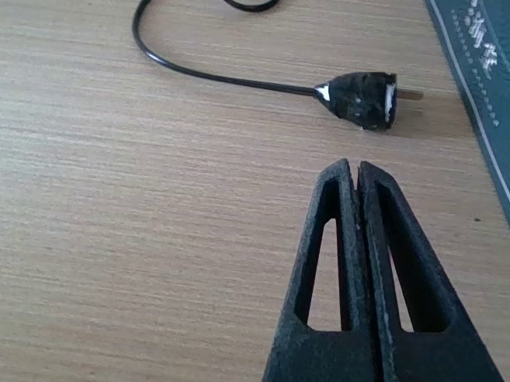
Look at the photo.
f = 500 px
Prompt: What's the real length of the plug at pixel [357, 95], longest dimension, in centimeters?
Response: 4.7 cm

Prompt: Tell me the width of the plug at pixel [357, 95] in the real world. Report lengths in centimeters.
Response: 3.2 cm

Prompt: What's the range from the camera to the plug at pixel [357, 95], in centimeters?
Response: 30.8 cm

